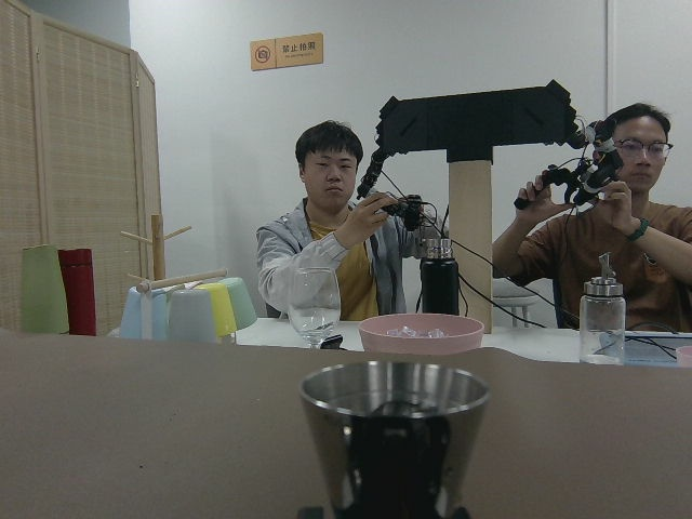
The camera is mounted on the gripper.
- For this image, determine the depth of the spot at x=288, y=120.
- 2.61m
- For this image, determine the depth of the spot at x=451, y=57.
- 2.38m
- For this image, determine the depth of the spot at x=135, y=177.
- 1.93m
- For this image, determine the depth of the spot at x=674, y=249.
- 1.26m
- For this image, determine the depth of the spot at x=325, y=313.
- 0.70m
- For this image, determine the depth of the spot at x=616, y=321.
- 0.71m
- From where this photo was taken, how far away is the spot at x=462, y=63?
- 2.37m
